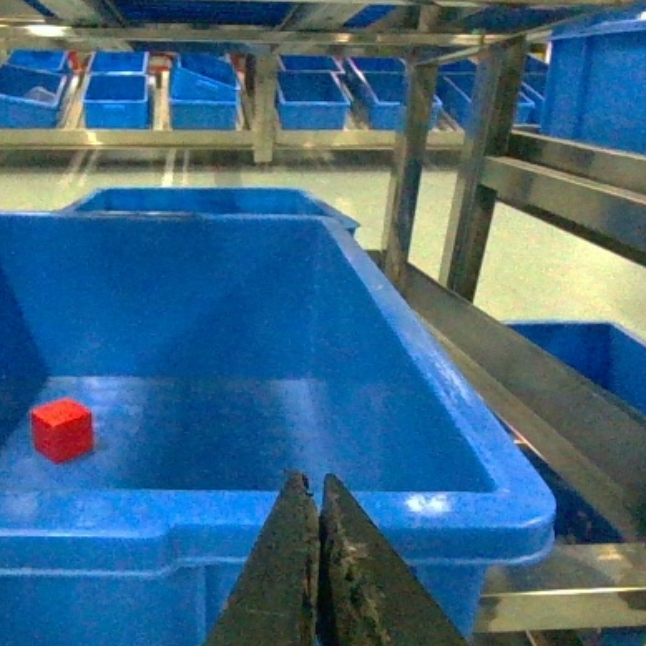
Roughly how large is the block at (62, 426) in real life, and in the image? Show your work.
Real span ≈ 5.2 cm
Edge pixels: (58, 398), (67, 461)
Span in the image = sqrt((67 - 58)^2 + (461 - 398)^2) = 64 px
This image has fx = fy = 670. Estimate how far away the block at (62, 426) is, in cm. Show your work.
Depth = focal length * real span / span in the image = 670 * 5.2 / 64 = 54.4 cm
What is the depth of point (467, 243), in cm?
104.0
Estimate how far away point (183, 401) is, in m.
0.64
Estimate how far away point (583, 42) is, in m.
0.94
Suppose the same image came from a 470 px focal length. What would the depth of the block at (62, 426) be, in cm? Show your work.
Depth = focal length * real span / span in the image = 470 * 5.2 / 64 = 38.2 cm
